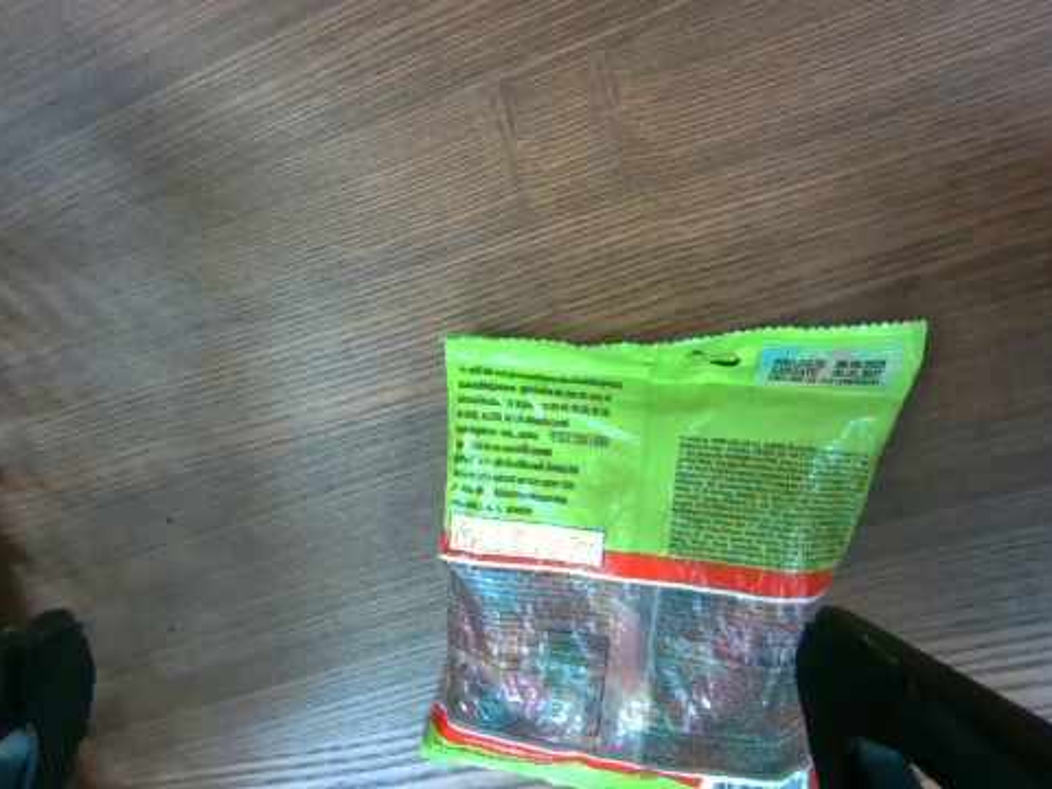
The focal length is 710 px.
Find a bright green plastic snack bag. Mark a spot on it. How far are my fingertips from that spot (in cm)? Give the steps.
Where the fingertips would meet: at (442, 648), depth ≈ 9.5 cm
Bright green plastic snack bag: at (662, 463), depth ≈ 22.1 cm
Ahead = object depth - fingertip depth = 22.1 - 9.5 = 12.6 cm
Right of the fingertips ≈ 6.7 cm
Down from the fingertips ≈ -1.3 cm
Straight-line distance = √(ahead² + right² + down²) = √(12.6² + 6.7² + (-1.3)²) = 14.3 cm
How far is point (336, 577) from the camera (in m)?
0.271
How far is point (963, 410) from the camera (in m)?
0.233
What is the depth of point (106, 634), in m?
0.287
